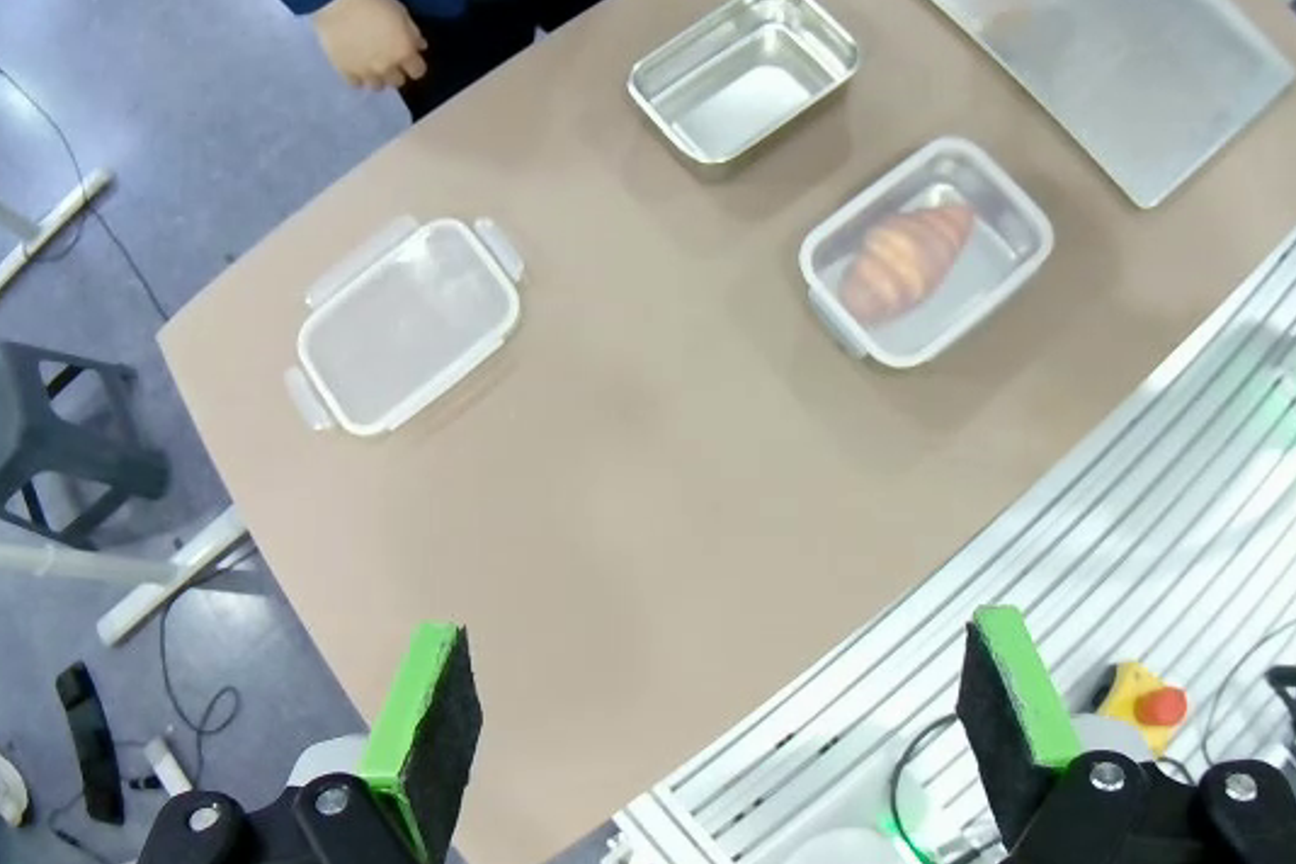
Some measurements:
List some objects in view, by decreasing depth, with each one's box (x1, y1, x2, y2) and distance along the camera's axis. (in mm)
1. clear plastic container: [286, 218, 524, 437], 723 mm
2. metal container: [798, 138, 1053, 369], 706 mm
3. red emergency stop button: [1133, 687, 1187, 728], 675 mm

